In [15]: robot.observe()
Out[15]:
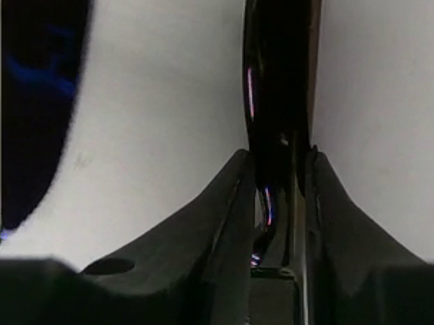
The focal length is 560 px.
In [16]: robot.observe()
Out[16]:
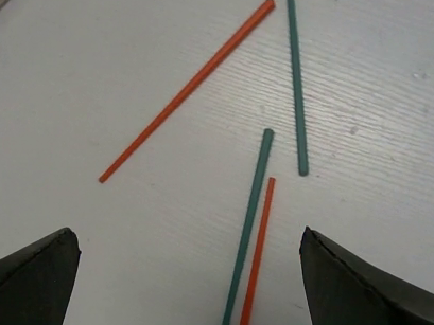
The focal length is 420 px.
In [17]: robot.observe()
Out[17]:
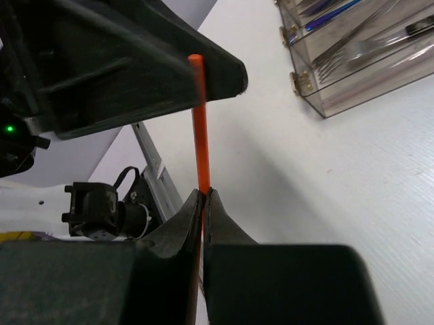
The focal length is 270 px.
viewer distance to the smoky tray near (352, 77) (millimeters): 314
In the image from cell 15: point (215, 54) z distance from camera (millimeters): 136
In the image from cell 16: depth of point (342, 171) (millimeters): 288
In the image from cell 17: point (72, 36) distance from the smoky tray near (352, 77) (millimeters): 307
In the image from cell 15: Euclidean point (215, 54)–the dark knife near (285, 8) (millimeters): 22
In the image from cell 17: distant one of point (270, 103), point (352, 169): point (270, 103)
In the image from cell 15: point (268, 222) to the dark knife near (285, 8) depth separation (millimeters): 28
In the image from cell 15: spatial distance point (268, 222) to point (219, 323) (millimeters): 69
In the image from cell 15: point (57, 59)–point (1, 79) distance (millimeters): 16
